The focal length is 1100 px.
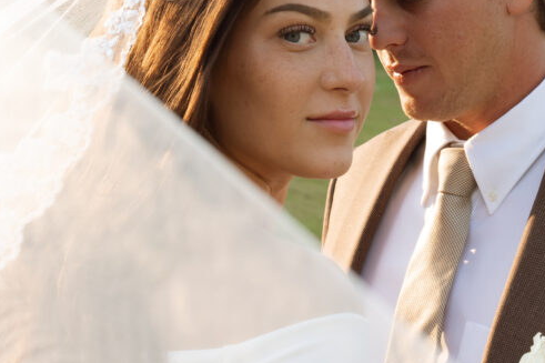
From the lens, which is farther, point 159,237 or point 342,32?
point 342,32

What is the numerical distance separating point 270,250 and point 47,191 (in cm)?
38

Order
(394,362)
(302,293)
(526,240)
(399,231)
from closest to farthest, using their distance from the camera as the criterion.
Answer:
(302,293), (394,362), (526,240), (399,231)

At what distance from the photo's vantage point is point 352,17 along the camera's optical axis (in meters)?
2.11

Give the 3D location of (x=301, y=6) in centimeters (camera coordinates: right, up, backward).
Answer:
(5, 33, -205)

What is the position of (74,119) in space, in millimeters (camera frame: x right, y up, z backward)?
(-331, 105, -1859)

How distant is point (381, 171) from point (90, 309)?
1.58 meters

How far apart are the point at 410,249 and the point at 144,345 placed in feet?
4.64

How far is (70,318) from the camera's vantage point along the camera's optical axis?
5.61 ft

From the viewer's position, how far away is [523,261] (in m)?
2.53

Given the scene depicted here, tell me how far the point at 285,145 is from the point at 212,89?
0.18 metres

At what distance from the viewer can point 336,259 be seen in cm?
310

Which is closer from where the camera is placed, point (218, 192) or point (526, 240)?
point (218, 192)

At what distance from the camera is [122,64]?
201 cm

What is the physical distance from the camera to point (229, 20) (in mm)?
2006

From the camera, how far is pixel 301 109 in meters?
2.08

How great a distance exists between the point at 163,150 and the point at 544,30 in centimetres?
159

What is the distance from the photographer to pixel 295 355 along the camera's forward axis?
162 cm

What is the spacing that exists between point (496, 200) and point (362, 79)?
0.80 metres

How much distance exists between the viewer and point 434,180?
9.78ft

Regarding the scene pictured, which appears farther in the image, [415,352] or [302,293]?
[415,352]

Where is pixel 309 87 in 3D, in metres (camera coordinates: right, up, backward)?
(0.07, 0.18, -2.06)

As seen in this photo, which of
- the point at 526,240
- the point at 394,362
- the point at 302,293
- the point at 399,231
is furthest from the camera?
the point at 399,231
